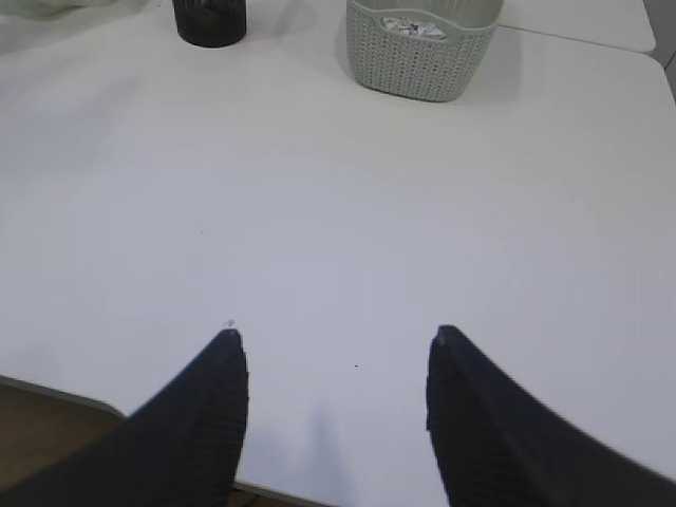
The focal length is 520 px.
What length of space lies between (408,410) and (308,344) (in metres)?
0.080

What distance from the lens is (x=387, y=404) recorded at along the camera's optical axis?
0.342m

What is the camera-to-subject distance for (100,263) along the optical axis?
1.286ft

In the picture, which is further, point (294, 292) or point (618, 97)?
point (618, 97)

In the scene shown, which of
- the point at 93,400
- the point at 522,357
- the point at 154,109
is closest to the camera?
the point at 93,400

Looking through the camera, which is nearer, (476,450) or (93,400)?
(476,450)

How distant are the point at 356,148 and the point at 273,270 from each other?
0.162m

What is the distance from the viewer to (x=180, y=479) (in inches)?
2.75

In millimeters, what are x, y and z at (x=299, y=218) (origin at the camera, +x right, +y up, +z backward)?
(-34, 12, -436)

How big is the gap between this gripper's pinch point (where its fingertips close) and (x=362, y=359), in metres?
0.247

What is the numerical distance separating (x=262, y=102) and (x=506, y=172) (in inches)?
9.88

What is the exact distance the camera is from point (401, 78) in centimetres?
53.1

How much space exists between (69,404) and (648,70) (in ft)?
2.251

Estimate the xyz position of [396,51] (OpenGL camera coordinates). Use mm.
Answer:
(55, 176, -504)

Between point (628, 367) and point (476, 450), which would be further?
point (628, 367)

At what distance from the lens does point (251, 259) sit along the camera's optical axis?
40.5cm

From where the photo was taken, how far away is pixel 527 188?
1.576 ft

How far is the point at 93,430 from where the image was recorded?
332mm

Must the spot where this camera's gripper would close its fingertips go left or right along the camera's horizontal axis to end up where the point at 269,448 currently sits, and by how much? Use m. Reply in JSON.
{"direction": "left", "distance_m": 0.042}

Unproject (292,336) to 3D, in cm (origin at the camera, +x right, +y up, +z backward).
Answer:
(-3.4, -7.3, -36.6)

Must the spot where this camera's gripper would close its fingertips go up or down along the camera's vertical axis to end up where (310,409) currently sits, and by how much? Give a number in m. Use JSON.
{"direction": "down", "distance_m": 0.088}

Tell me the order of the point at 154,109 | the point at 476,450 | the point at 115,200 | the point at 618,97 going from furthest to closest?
the point at 618,97
the point at 154,109
the point at 115,200
the point at 476,450

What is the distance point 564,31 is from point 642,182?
27.2cm

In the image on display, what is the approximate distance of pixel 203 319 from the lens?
37.0cm

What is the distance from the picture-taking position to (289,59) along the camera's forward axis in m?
0.583

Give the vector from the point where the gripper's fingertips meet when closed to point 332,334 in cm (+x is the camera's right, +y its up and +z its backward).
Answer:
(-0.4, -4.7, -24.9)

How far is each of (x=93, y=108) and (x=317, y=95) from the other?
0.218 m
